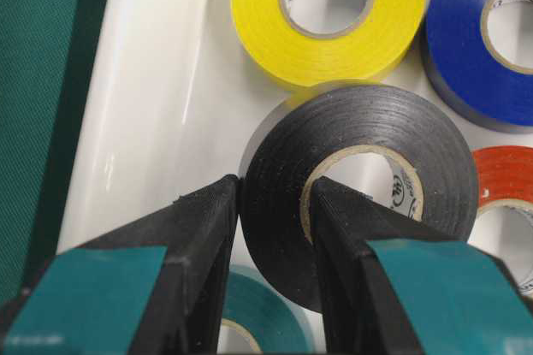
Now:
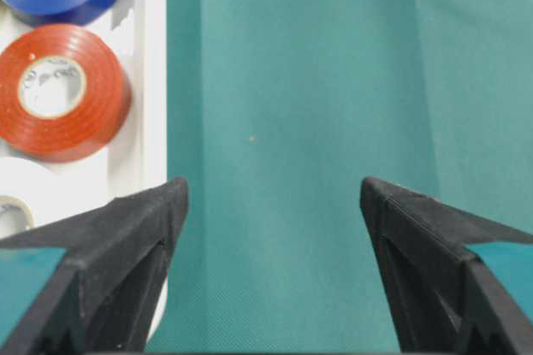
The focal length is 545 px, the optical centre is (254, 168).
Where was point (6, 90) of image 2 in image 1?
hidden
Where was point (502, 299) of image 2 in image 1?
on the gripper
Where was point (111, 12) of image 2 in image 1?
out of view
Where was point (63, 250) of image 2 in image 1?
on the gripper
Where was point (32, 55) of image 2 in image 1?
[486, 191]
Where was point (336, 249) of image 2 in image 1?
out of view
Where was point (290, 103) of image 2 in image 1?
out of view
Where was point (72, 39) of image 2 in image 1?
out of view
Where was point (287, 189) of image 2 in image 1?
out of view
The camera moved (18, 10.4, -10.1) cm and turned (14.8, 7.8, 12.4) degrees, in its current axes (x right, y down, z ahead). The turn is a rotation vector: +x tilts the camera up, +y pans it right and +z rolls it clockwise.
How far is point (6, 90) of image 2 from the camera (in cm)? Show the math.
Match in image 1: hidden, so can't triangulate
Estimated depth: about 28.8 cm
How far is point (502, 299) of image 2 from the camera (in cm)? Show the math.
Match in image 1: it moves with the camera, so can't triangulate
Estimated depth: about 8.7 cm
